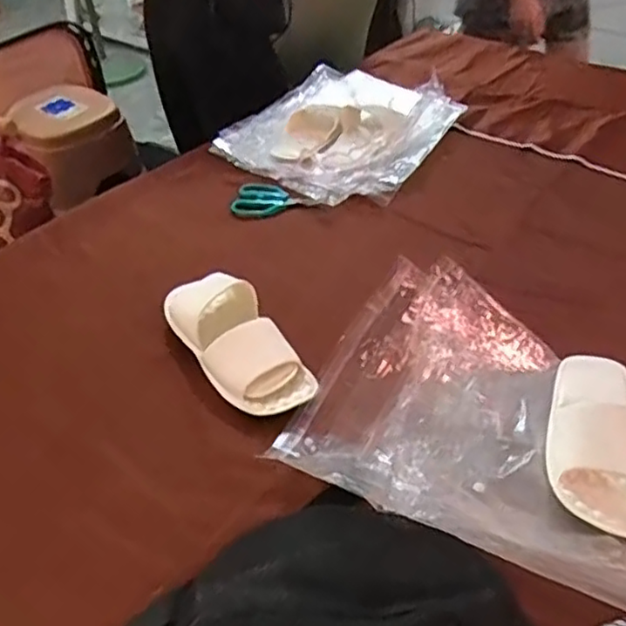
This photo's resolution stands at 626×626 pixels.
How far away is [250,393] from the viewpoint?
2.406 feet

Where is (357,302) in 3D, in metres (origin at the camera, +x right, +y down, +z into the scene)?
(0.060, -0.013, 0.891)

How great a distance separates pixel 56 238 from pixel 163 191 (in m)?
0.176

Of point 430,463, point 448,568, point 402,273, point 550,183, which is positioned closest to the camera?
point 448,568

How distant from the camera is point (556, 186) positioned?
1065 millimetres

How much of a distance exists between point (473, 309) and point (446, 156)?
19.59 inches

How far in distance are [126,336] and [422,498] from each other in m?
0.437

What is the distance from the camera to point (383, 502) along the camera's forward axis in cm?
60.7

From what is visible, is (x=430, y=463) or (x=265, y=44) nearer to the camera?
(x=430, y=463)

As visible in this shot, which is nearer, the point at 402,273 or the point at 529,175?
the point at 402,273

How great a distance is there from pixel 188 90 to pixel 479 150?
2.499 ft

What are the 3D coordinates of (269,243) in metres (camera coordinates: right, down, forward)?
(-0.063, -0.100, 0.969)

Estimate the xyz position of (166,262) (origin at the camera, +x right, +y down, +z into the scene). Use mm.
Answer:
(-208, -71, 948)

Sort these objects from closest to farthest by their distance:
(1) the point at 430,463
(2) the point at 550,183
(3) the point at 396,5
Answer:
1. (1) the point at 430,463
2. (2) the point at 550,183
3. (3) the point at 396,5

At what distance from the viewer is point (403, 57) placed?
57.42 inches

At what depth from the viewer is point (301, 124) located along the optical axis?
124.0cm

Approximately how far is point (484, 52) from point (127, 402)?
1.127 m

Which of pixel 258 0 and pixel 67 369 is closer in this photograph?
pixel 67 369

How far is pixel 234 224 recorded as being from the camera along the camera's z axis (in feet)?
3.309

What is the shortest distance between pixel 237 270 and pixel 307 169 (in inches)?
10.19

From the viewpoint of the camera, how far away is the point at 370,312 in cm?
71.3

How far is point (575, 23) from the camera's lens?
206.0cm

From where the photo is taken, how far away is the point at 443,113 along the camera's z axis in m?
1.248
